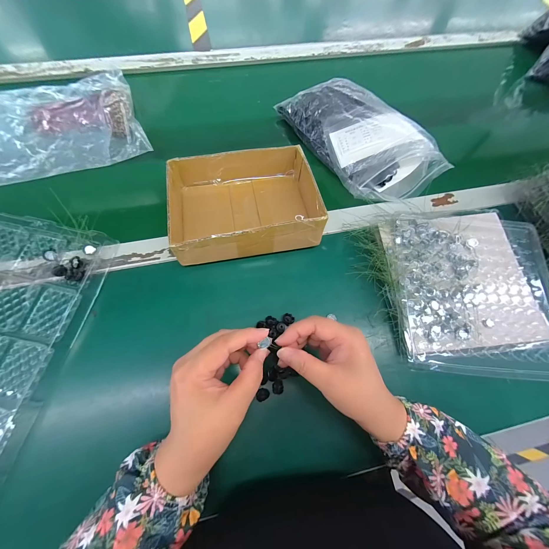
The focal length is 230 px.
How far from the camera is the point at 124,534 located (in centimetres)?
16.9

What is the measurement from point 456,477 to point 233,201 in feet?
1.36

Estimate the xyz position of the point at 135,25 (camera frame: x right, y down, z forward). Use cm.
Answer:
(-64.9, -116.5, 109.1)

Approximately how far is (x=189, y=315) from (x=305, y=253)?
0.19 meters

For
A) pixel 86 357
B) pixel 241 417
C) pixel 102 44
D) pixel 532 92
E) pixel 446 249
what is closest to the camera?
pixel 241 417

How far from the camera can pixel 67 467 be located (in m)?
0.25

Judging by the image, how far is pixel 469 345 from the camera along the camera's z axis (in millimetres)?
289

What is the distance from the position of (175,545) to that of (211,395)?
118mm

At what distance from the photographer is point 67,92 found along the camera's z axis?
1.462ft

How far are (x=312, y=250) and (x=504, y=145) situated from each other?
0.97 meters

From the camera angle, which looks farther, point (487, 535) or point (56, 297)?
point (56, 297)

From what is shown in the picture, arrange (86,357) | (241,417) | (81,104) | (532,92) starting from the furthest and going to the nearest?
(532,92), (81,104), (86,357), (241,417)

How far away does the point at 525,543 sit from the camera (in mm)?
188

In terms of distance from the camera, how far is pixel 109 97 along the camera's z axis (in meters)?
0.42

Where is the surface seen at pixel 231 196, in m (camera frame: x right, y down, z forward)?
(-0.072, -0.129, 0.385)

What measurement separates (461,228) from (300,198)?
0.25 m

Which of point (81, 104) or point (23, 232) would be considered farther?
point (81, 104)

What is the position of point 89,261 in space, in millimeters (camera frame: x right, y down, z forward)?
(-261, -18, 329)

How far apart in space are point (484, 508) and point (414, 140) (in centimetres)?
45.1

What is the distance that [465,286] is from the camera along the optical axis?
31.0 centimetres

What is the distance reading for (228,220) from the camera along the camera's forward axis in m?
0.36

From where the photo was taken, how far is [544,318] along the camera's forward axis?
31.0cm

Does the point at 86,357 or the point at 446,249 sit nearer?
the point at 86,357
